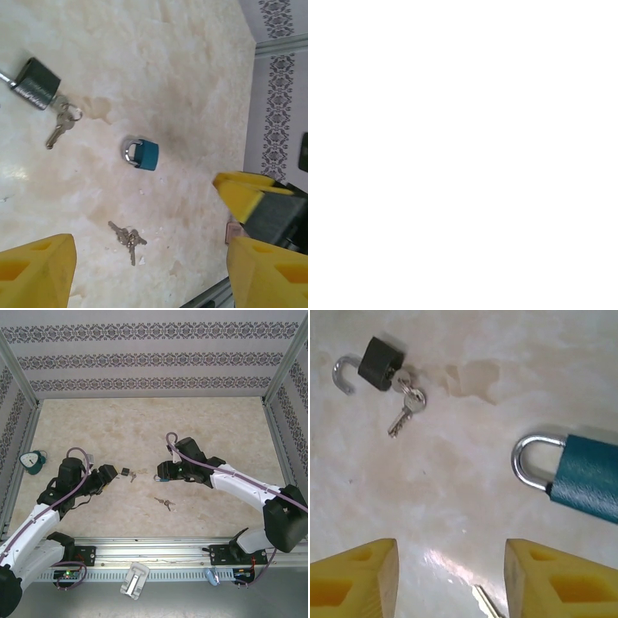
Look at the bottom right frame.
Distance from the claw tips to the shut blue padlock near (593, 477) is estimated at 101 mm.
